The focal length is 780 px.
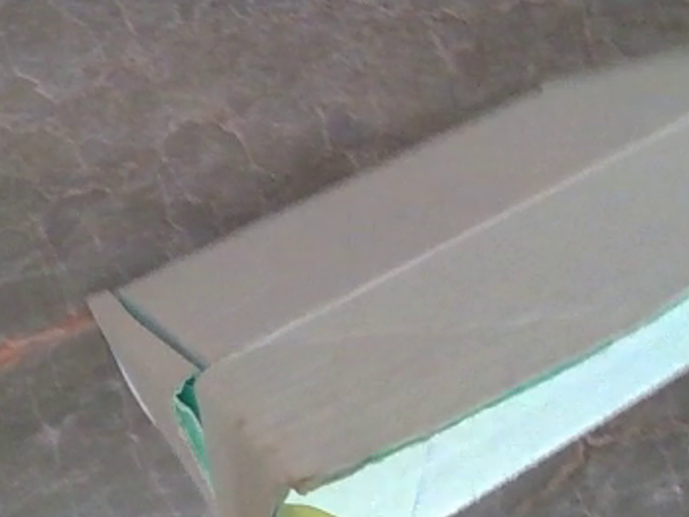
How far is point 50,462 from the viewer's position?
0.196 meters

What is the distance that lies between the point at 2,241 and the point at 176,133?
5.3cm

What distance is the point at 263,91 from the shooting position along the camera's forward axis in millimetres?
214

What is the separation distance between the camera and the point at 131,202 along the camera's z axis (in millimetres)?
201

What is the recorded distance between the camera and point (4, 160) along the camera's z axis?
18.8 centimetres

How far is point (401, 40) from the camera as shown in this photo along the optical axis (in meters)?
0.230

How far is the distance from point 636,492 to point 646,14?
16.0 cm

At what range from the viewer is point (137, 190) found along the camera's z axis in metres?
0.202

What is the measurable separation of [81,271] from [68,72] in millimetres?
51

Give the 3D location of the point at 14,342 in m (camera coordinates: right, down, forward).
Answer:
(-0.085, 0.022, 0.191)

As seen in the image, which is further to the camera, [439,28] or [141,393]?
[439,28]

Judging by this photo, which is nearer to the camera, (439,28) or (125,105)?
(125,105)

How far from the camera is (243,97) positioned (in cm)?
21.2

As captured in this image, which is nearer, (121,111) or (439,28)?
(121,111)

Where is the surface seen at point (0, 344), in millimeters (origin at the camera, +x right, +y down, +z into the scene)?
(-88, 22, 190)

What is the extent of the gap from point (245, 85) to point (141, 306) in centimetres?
6.9

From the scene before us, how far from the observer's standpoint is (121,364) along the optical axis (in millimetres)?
197

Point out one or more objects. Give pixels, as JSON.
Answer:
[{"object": "box", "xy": [524, 249]}]
